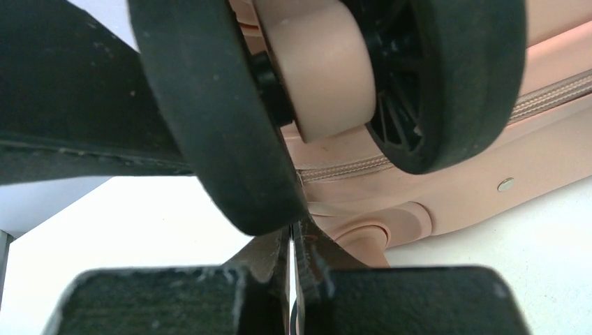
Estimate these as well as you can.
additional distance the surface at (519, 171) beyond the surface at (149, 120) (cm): 10.1
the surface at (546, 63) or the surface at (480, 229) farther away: surface at (480, 229)
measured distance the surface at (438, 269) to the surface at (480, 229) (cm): 20.8
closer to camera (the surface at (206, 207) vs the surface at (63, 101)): surface at (63, 101)
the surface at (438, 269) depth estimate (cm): 3.3
